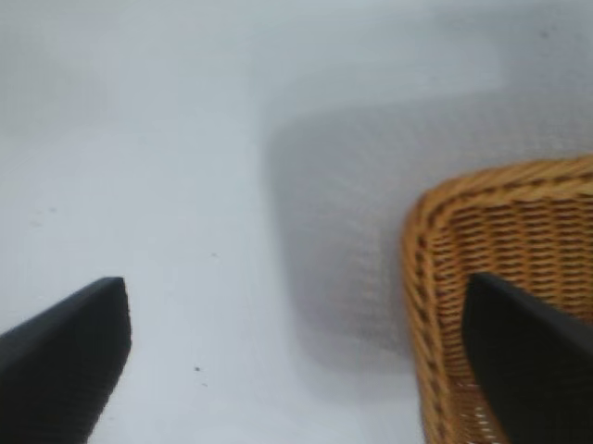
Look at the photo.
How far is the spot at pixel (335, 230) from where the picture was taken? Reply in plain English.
Maybe 30.4 centimeters.

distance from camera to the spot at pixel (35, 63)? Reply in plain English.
It's about 27.4 centimeters away.

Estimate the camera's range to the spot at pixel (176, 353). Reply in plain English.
Somewhere near 30.6 centimeters.

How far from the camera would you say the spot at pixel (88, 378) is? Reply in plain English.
It's 10.2 centimeters away.

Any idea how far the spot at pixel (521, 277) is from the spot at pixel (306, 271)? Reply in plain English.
roughly 13.5 centimeters

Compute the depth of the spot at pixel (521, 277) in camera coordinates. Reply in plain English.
30.3 centimeters, roughly.

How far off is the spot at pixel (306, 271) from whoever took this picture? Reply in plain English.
30.6 centimeters from the camera.

